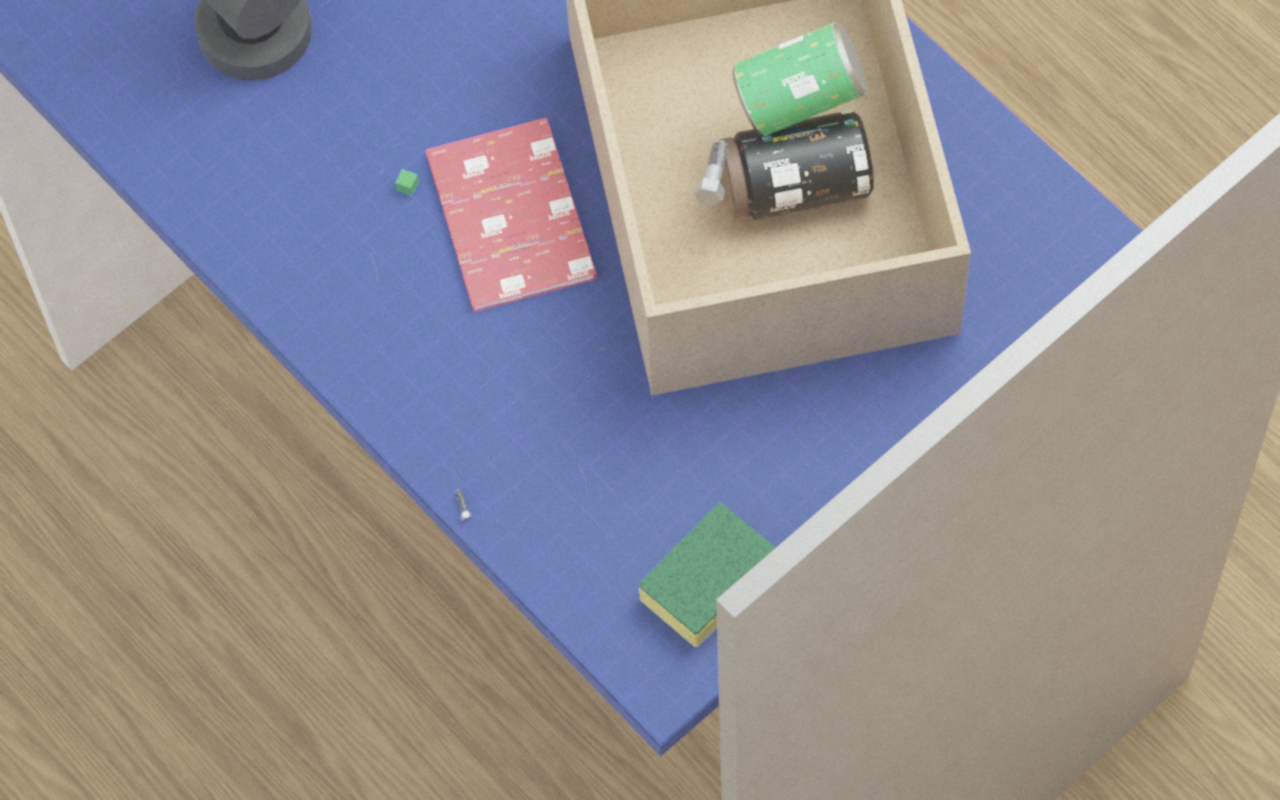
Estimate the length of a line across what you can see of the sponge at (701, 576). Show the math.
Real span ≈ 11.8 cm
Edge pixels: (664, 620), (747, 524)
Span in pixels = √((747 - 664)² + (620 - 524)²) = 127 px
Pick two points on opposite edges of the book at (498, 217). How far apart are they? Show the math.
Real span ≈ 12.1 cm
Edge pixels: (450, 232), (570, 196)
Span in pixels = √((570 - 450)² + (232 - 196)²) = 125 px
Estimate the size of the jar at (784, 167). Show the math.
Real span ≈ 14.1 cm
Edge pixels: (722, 180), (869, 151)
Span in pixels = √((869 - 722)² + (180 - 151)²) = 150 px
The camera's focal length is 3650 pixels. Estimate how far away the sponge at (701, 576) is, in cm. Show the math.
Distance from the camera = focal length · real span / span in pixels = 3650 · 11.8 / 127 = 339.1 cm
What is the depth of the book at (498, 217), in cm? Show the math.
Distance from the camera = focal length · real span / span in pixels = 3650 · 12.1 / 125 = 353.3 cm
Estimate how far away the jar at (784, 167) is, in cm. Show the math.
Distance from the camera = focal length · real span / span in pixels = 3650 · 14.1 / 150 = 343.1 cm
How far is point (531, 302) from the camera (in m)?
3.494
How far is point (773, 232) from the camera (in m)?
3.514
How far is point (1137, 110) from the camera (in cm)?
457.1
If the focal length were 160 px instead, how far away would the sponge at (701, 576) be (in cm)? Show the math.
Distance from the camera = focal length · real span / span in pixels = 160 · 11.8 / 127 = 14.9 cm
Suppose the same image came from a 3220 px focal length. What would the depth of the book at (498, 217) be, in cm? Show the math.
Distance from the camera = focal length · real span / span in pixels = 3220 · 12.1 / 125 = 311.7 cm
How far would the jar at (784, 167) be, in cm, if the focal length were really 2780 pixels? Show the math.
Distance from the camera = focal length · real span / span in pixels = 2780 · 14.1 / 150 = 261.3 cm
